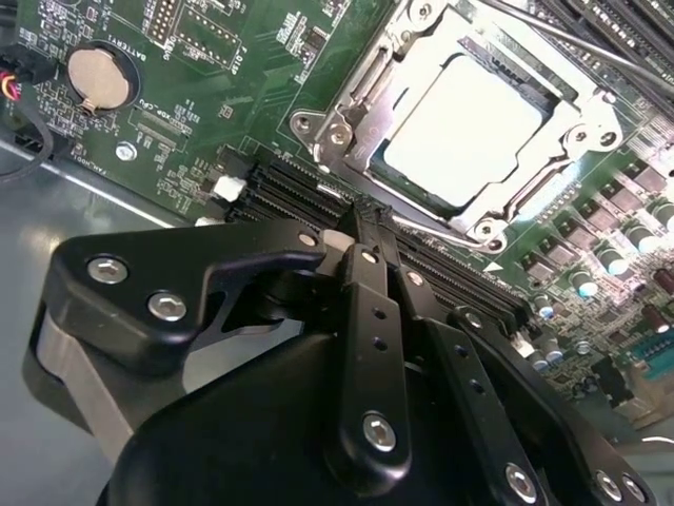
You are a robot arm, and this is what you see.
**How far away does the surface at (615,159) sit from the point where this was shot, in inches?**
about 6.0in

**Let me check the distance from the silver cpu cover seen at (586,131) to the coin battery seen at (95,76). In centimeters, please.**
about 16.6cm

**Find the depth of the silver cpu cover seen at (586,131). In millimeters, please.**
about 141mm

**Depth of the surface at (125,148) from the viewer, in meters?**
about 0.156m

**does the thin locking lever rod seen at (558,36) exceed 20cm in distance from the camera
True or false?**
false

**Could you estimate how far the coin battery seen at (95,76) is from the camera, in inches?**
about 5.4in

